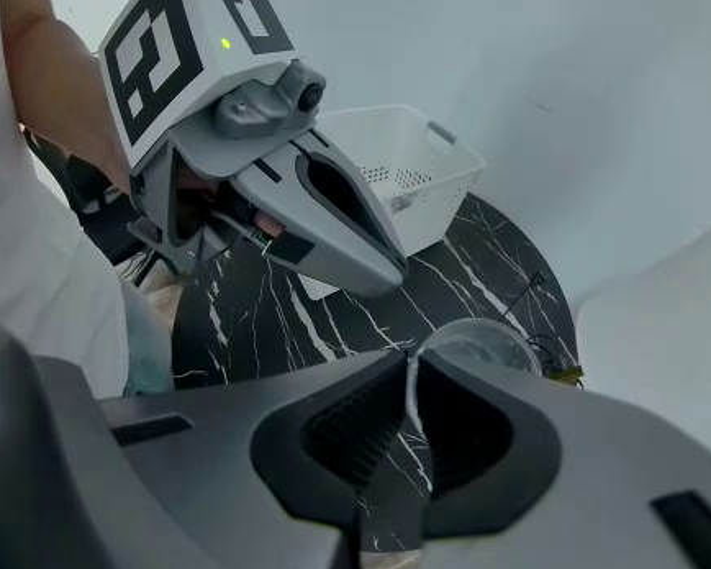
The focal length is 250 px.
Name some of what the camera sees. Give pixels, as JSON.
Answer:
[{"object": "clear cup", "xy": [477, 346]}]

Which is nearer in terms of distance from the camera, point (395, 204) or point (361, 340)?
point (395, 204)

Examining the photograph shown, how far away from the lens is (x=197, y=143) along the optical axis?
8.2cm

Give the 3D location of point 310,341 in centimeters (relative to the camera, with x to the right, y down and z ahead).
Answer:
(-7.5, 9.4, 42.2)

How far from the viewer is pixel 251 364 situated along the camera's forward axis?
1.324ft

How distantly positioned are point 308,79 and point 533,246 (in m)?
0.628

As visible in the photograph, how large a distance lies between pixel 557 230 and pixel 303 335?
58.0 centimetres

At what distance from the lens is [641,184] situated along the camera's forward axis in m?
0.227

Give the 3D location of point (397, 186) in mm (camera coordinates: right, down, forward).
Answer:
(99, -247, 586)

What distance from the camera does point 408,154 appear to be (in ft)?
1.633

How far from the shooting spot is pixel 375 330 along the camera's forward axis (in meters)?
0.430

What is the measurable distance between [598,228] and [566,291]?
0.614 feet

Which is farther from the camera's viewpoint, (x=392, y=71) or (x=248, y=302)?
(x=392, y=71)

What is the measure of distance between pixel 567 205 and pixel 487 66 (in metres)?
0.402

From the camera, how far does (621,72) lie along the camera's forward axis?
160 millimetres

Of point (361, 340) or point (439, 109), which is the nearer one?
point (361, 340)

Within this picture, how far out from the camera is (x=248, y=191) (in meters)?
0.098

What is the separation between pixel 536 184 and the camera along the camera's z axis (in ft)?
1.433
